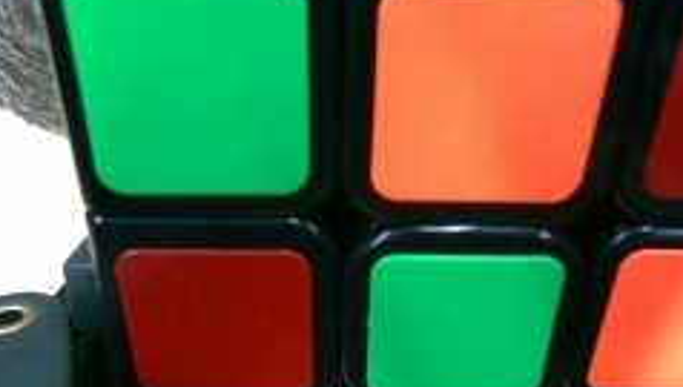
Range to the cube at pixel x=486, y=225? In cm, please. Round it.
about 6 centimeters
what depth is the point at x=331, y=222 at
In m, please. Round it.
about 0.06 meters
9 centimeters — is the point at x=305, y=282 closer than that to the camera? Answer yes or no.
yes
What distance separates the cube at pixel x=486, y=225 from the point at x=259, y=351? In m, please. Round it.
about 0.03 meters
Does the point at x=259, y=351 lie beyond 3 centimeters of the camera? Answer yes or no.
yes
